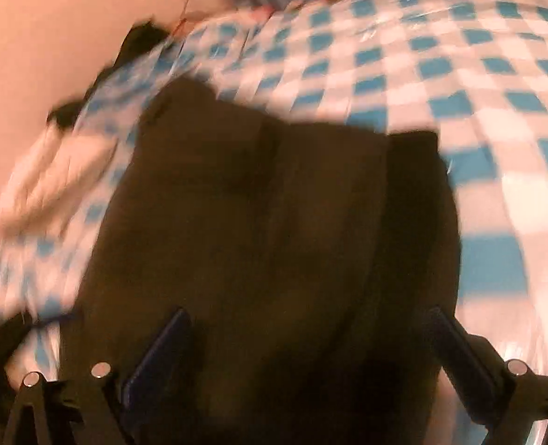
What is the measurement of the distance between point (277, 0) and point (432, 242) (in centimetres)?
99.5

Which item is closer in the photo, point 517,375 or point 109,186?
point 517,375

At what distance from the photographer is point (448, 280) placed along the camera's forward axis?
0.160 meters

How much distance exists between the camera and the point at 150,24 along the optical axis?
0.682 meters

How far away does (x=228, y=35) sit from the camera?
70.7cm

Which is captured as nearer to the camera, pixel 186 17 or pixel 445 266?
pixel 445 266

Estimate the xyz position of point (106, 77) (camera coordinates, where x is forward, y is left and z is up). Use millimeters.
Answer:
(651, 496, 414)

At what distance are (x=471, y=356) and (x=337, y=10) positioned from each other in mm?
735

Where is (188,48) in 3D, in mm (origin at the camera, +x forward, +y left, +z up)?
(681, 254, 487)

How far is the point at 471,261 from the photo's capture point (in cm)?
16.5

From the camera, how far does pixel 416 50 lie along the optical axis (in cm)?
37.8

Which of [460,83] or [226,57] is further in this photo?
[226,57]

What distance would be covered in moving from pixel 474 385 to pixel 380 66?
47.4 centimetres

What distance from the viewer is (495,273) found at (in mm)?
150

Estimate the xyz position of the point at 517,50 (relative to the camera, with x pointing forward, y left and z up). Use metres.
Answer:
(0.266, -0.372, 0.281)

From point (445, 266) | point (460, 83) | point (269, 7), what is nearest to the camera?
point (445, 266)

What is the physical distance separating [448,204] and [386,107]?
7.66 inches

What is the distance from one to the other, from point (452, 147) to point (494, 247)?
0.397ft

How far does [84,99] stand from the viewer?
26.23 inches

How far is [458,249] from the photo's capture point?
169 mm

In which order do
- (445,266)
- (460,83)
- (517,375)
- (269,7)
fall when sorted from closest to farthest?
(517,375) < (445,266) < (460,83) < (269,7)

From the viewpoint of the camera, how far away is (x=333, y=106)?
15.55 inches

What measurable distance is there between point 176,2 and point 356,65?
1.057m
